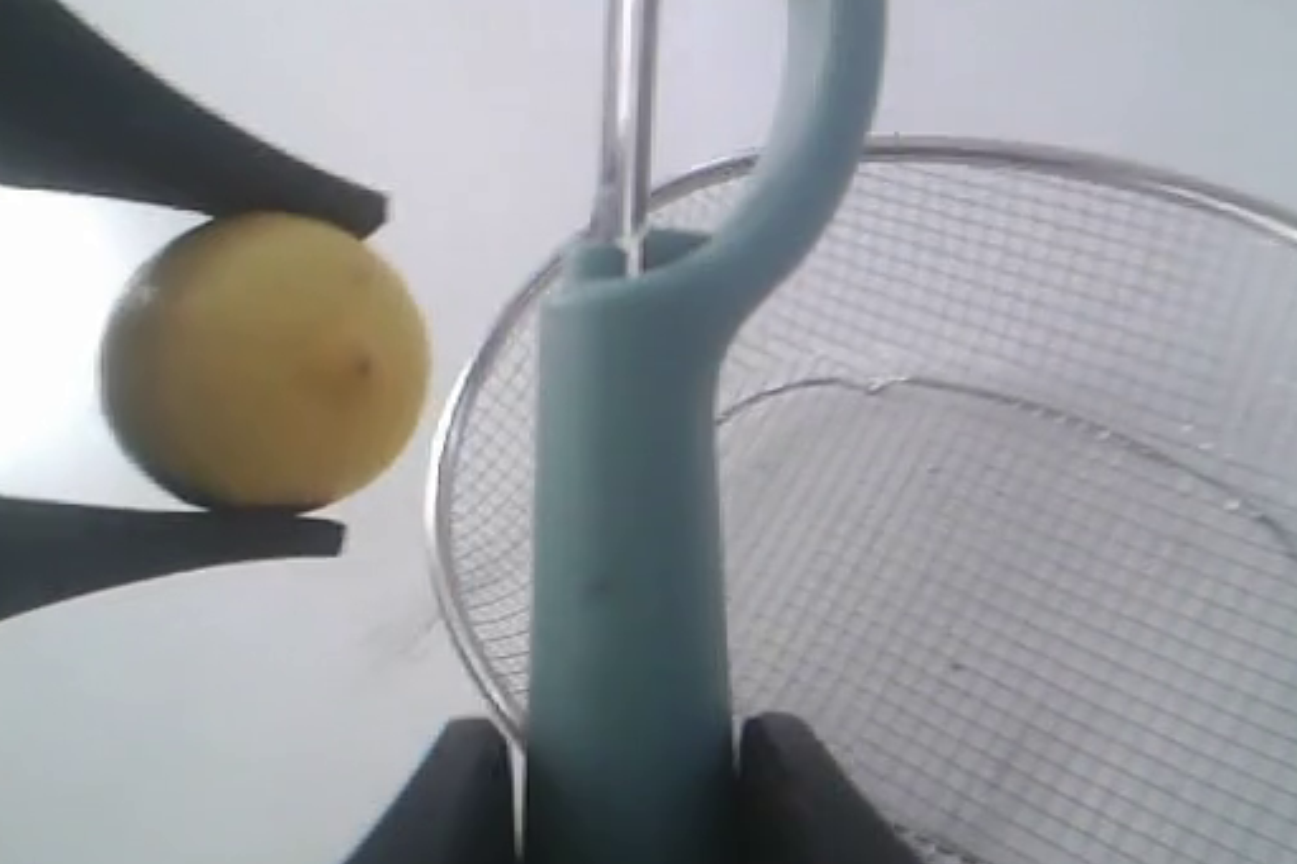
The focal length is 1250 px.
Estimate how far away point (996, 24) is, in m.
0.44
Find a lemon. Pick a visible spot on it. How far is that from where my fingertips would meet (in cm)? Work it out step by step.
Where the fingertips would meet: pixel (624, 834), depth ~ 12.0 cm
Lemon: pixel (264, 366), depth ~ 21.1 cm
Ahead = object depth - fingertip depth = 21.1 - 12.0 = 9.1 cm
Right of the fingertips ~ -6.0 cm
Down from the fingertips ~ -5.4 cm
Straight-line distance = sqrt(ahead**2 + right**2 + down**2) = sqrt(9.1**2 + (-6.0)**2 + (-5.4)**2) = 12.2 cm
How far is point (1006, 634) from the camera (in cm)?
35.5
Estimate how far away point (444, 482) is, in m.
0.37
